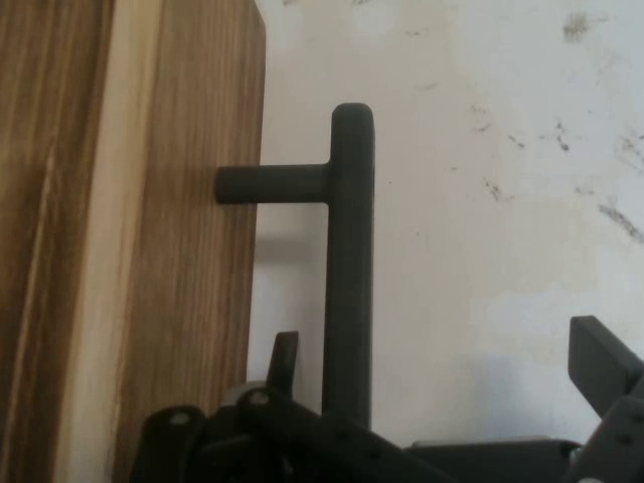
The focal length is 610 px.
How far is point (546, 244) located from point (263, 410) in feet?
0.558

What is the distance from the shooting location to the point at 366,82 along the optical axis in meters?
0.281

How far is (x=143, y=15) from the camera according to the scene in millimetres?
165

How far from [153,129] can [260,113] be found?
0.119 meters

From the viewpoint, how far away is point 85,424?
0.137 m

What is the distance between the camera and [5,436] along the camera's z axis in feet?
0.421

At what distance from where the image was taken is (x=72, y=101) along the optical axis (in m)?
0.151

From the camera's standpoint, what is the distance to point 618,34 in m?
0.269

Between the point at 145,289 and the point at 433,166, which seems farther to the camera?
the point at 433,166

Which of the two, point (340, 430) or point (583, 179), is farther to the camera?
point (583, 179)

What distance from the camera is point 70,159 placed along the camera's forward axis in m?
0.147

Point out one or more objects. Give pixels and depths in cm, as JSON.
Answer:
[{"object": "visible post", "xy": [272, 185], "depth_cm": 20.9}]

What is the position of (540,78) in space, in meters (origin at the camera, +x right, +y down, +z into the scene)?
(0.096, -0.071, 0.269)

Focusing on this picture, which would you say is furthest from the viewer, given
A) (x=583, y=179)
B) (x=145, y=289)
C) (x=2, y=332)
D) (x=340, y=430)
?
(x=583, y=179)

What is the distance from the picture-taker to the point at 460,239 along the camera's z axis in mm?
256

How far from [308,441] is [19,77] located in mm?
112

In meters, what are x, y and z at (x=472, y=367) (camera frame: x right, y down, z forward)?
(0.059, 0.050, 0.242)

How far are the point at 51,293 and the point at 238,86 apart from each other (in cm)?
13.2
